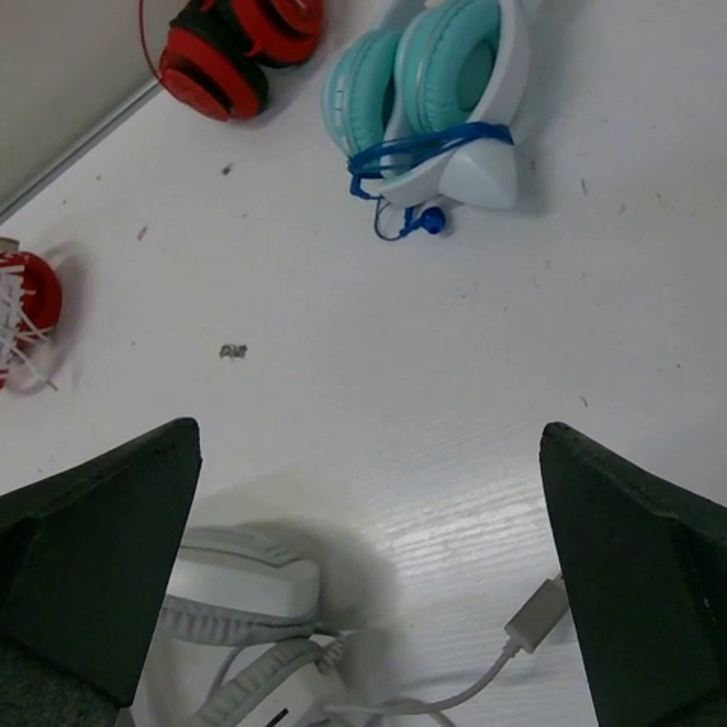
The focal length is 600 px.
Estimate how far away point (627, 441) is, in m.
0.314
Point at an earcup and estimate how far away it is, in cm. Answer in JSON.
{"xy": [449, 46], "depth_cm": 33.5}
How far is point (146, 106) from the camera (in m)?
0.605
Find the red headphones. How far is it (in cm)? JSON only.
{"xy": [220, 38], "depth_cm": 44.5}
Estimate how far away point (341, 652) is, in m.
0.354
